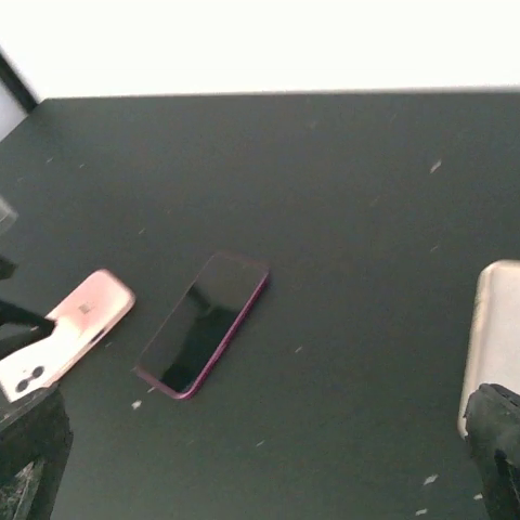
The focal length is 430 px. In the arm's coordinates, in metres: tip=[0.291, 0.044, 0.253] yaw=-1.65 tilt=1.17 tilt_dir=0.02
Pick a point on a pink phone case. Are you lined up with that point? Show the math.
Pink phone case: at (224, 341)
Spot straight below the gripper: below the picture
Error right in the picture ~ -0.092 m
Error up in the picture ~ 0.158 m
Picture right, in the arm's axes = (cos(yaw), sin(yaw)) = (cos(-1.65), sin(-1.65)) = (-0.079, -0.997)
Picture up, in the arm's axes = (-sin(yaw), cos(yaw)) = (0.997, -0.079)
Move = error right * picture right + error up * picture up = -0.092 * (-0.079, -0.997) + 0.158 * (0.997, -0.079) = (0.165, 0.079) m
New position = tip + move = (0.291, 0.044) + (0.165, 0.079) = (0.456, 0.123) m
Length of the move = sqrt(0.165**2 + 0.079**2) = 0.183 m
Lined up (within 0.02 m)? 0.183 >= 0.02, so no
